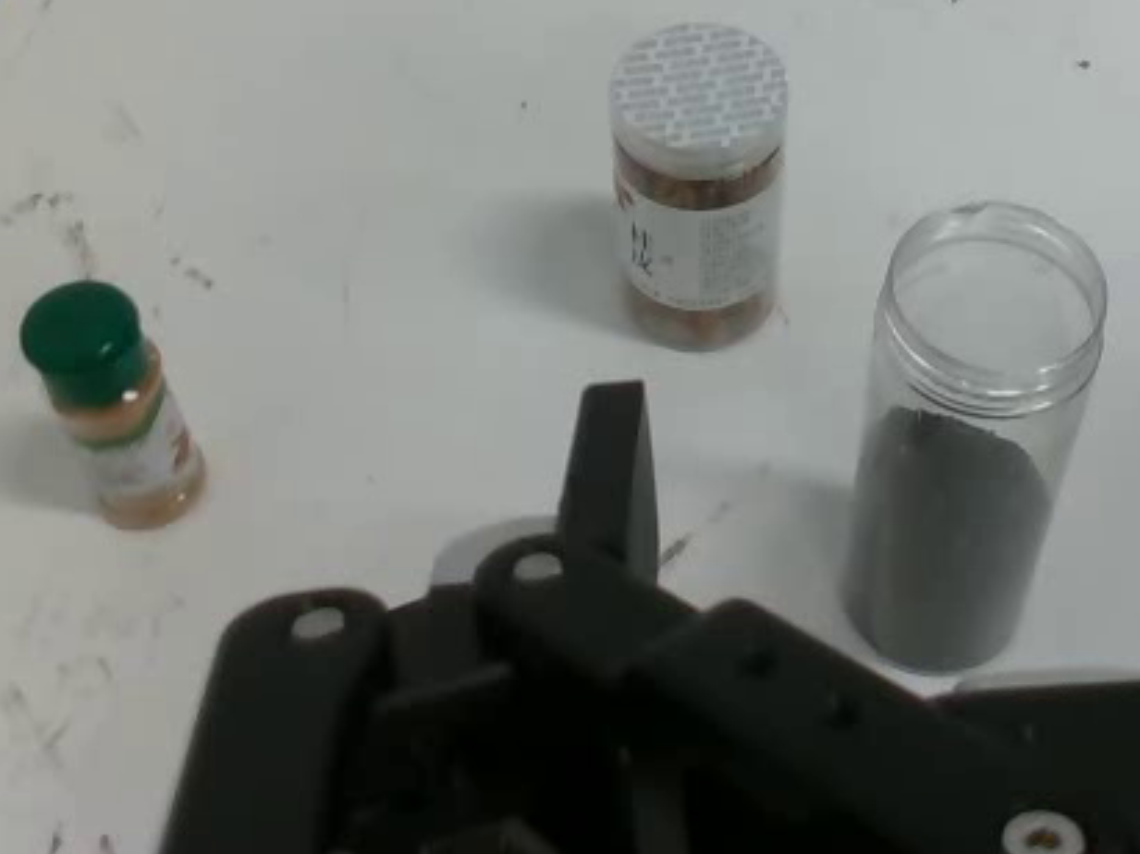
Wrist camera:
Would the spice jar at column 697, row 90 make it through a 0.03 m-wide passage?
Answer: No.
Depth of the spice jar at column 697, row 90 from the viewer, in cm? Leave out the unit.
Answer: 59
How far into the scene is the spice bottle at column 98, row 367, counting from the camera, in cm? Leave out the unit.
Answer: 54
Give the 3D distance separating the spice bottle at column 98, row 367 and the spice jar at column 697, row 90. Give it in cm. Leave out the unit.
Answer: 22
